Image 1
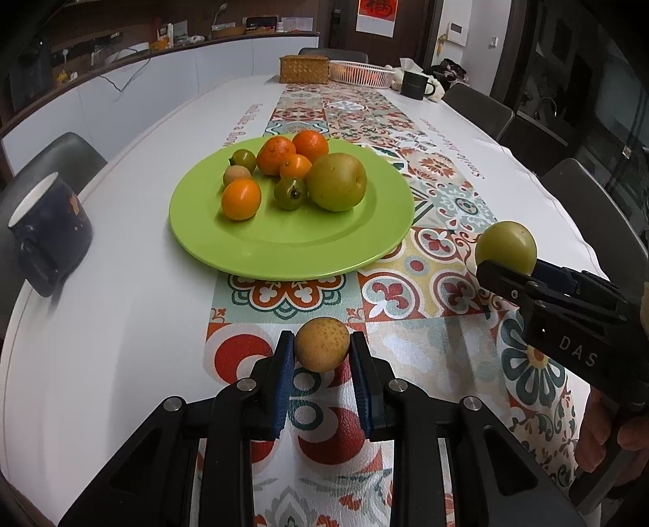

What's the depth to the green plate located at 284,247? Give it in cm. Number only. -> 17.2
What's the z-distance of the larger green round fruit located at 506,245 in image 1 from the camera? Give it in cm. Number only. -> 13.3
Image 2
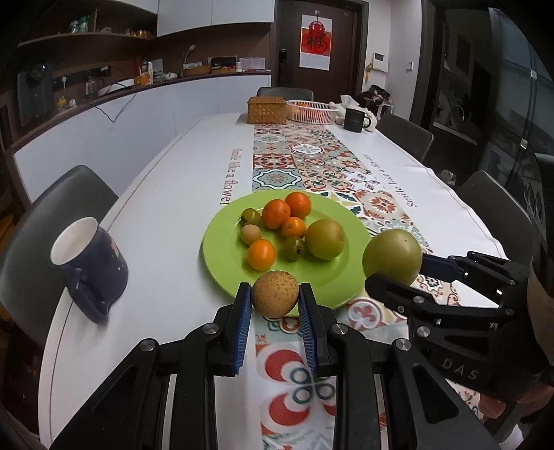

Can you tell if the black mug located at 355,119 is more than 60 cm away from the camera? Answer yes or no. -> Yes
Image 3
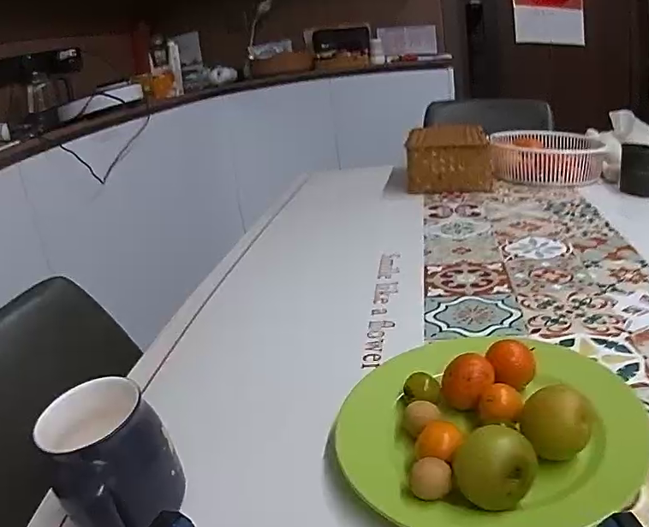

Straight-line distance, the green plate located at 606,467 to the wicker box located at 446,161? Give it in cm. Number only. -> 74.0
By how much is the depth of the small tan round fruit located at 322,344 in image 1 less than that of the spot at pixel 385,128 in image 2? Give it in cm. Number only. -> 71.8
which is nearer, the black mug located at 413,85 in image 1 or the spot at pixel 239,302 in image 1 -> spot at pixel 239,302 in image 1
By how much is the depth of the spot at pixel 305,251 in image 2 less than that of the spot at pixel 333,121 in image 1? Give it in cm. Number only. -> 10.4
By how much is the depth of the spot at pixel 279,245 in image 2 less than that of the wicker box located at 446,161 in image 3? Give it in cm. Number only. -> 66.7
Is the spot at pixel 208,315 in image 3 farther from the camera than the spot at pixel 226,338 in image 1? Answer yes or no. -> Yes
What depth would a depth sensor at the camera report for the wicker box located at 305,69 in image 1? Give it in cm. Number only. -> 59.4
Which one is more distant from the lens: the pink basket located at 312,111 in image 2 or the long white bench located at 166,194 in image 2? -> pink basket
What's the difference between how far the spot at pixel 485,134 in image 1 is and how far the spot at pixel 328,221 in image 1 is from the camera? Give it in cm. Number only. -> 32.9
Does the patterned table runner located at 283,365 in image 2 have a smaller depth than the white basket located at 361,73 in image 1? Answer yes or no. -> Yes
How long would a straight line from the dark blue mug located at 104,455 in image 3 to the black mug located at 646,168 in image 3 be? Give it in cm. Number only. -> 96.9
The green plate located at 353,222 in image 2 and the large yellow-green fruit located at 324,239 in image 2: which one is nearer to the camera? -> large yellow-green fruit
